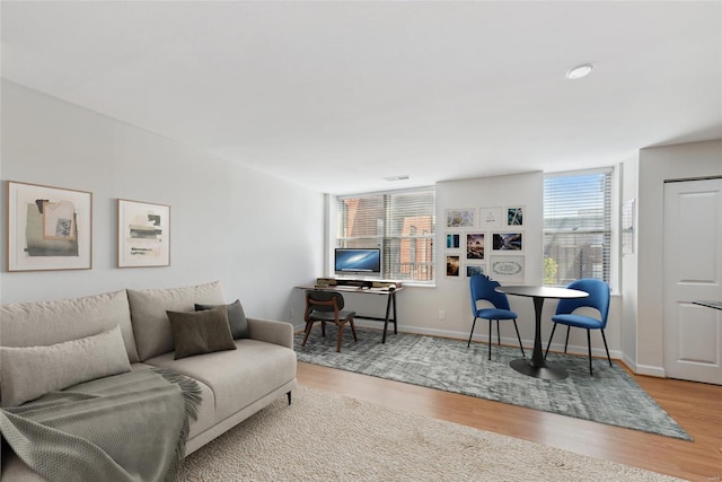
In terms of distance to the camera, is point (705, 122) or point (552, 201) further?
point (552, 201)

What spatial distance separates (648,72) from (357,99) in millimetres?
1790

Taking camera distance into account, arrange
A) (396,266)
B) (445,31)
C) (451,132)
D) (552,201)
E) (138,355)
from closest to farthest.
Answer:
(445,31)
(138,355)
(451,132)
(552,201)
(396,266)

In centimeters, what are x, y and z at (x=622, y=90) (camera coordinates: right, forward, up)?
(175, 202, 101)

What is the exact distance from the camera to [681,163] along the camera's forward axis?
119 inches

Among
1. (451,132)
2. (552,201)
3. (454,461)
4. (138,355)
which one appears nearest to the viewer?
(454,461)

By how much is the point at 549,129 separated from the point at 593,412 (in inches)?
94.0

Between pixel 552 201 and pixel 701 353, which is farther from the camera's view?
pixel 552 201

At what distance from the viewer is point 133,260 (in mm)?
2635

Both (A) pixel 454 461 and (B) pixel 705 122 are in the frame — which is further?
(B) pixel 705 122

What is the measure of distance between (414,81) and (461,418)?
248 cm

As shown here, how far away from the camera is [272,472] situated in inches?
69.2

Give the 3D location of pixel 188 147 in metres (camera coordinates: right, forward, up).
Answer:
(-1.80, 3.14, 0.98)

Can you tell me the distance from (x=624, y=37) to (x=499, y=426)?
99.3 inches

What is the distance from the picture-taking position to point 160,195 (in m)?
2.87

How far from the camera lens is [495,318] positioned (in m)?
3.63

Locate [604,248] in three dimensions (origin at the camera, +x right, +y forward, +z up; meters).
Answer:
(3.14, 3.88, -0.10)

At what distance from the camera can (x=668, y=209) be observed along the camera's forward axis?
121 inches

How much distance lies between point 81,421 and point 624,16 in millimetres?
3087

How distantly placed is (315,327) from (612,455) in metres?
3.86

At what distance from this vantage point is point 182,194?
10.0 ft

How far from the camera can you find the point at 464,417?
237cm

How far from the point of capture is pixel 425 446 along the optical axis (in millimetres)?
2012
